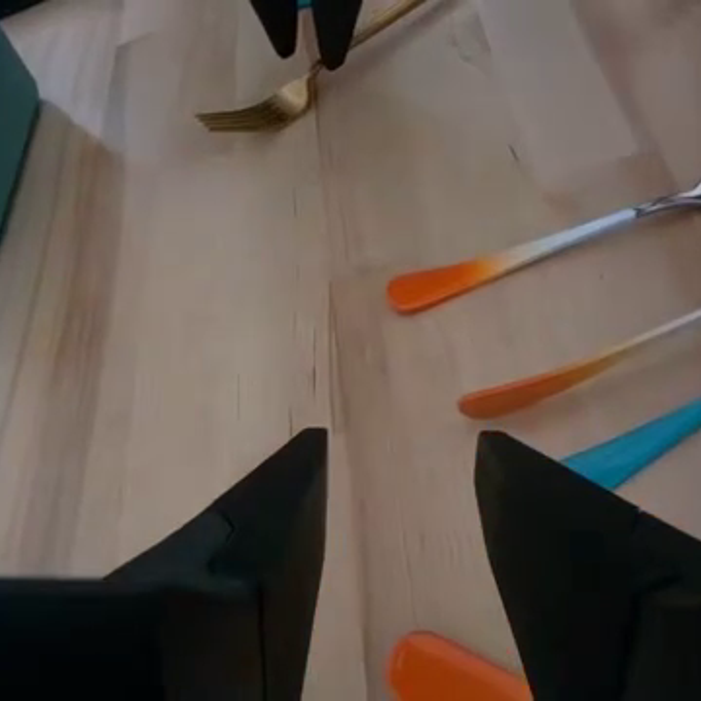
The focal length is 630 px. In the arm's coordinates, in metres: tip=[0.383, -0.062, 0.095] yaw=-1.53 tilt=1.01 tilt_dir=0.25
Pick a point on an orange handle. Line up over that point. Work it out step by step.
Orange handle: pixel (458, 668)
Going straight down, the gripper lands at: (494, 609)
Offset right in the picture: about -0.012 m
Offset up in the picture: about -0.016 m
Picture right, in the arm's axes = (cos(yaw), sin(yaw)) = (cos(-1.53), sin(-1.53)) = (0.041, -0.999)
Picture up, in the arm's axes = (-sin(yaw), cos(yaw)) = (0.999, 0.041)
Move = offset right * picture right + offset up * picture up = -0.012 * (0.041, -0.999) + (-0.016) * (0.999, 0.041) = (-0.016, 0.011) m
Goal = tip + move = (0.383, -0.062) + (-0.016, 0.011) = (0.367, -0.051) m
Distance to move = sqrt((-0.016)^2 + 0.011^2) = 0.019 m
Lined up before moving (within 0.02 m)? 0.019 < 0.02, so yes
